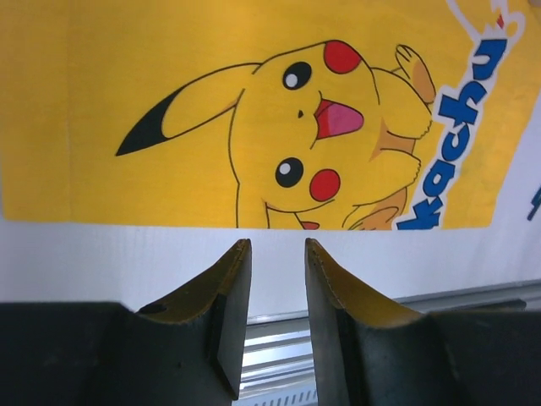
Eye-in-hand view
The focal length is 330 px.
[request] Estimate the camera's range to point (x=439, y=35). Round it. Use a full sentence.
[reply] Seen from the camera, point (x=439, y=35) lies at a depth of 0.33 m.
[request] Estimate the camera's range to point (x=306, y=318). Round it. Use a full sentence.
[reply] Seen from the camera, point (x=306, y=318) lies at a depth of 0.40 m.
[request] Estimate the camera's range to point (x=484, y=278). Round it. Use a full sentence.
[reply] Seen from the camera, point (x=484, y=278) lies at a depth of 0.52 m.
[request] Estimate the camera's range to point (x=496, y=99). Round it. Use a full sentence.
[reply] Seen from the camera, point (x=496, y=99) lies at a depth of 0.39 m.
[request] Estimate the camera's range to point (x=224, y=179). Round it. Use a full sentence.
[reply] Seen from the camera, point (x=224, y=179) lies at a depth of 0.29 m.
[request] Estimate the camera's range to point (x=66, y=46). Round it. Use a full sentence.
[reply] Seen from the camera, point (x=66, y=46) lies at a depth of 0.22 m.
